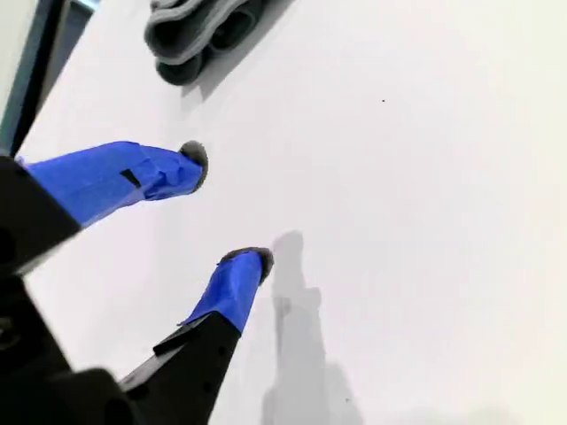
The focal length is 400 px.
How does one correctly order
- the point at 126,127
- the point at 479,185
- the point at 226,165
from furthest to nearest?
the point at 126,127 → the point at 226,165 → the point at 479,185

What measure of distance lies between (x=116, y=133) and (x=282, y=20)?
0.221 m

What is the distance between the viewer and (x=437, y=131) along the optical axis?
12.8 centimetres

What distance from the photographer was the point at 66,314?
329mm

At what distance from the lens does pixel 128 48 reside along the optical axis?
402 millimetres

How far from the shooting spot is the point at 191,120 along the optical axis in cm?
25.8

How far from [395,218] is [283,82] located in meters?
0.097

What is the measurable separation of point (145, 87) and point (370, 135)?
0.256m

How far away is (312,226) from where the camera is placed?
159mm

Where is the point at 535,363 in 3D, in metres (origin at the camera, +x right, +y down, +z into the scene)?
(0.058, 0.035, 0.093)

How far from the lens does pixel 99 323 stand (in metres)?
0.281

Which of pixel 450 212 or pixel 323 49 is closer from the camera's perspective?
pixel 450 212

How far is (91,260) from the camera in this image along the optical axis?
32.5 centimetres

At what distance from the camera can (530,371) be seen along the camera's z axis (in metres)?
0.093

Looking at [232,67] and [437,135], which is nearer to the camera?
[437,135]

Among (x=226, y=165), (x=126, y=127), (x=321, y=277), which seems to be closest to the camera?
(x=321, y=277)

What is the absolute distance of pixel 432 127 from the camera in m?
0.129

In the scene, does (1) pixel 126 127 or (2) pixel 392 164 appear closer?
(2) pixel 392 164

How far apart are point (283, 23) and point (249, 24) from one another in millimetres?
36

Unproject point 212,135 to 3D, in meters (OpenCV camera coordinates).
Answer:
(-0.043, -0.044, 0.232)

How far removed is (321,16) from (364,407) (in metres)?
0.162

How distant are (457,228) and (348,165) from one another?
0.163ft

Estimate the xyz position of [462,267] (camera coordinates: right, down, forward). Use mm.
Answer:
(49, 16, 112)
